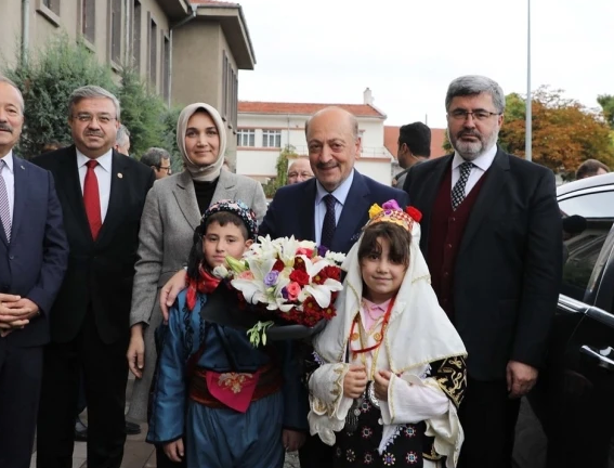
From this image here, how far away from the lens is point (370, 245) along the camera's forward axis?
119 inches

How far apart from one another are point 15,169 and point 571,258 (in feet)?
9.06

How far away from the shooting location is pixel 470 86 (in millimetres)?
3419

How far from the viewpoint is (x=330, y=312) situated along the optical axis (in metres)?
2.93

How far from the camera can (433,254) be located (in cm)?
349

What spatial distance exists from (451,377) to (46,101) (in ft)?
25.2

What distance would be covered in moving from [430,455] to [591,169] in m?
5.62

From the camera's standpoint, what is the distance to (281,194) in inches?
144

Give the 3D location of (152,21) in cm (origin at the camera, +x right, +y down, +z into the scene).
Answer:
(-442, -607, 2211)

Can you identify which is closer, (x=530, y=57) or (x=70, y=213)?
(x=70, y=213)

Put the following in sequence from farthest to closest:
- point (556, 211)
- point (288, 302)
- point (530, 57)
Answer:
point (530, 57) → point (556, 211) → point (288, 302)

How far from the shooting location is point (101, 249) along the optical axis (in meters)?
3.94

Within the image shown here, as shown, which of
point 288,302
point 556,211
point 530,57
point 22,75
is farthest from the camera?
point 530,57

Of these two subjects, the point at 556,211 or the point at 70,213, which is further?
the point at 70,213

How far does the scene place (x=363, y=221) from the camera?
341cm

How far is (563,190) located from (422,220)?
4.08 ft

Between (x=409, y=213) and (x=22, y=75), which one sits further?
(x=22, y=75)

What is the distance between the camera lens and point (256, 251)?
2967 millimetres

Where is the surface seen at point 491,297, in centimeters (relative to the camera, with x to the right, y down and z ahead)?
(80, 28, 332)

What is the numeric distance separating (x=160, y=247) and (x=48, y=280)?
1.79ft

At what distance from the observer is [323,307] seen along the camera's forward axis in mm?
2824

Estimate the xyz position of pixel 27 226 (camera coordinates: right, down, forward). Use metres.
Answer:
(-1.31, -0.03, 3.60)

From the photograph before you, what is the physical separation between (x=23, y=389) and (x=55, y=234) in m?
0.75
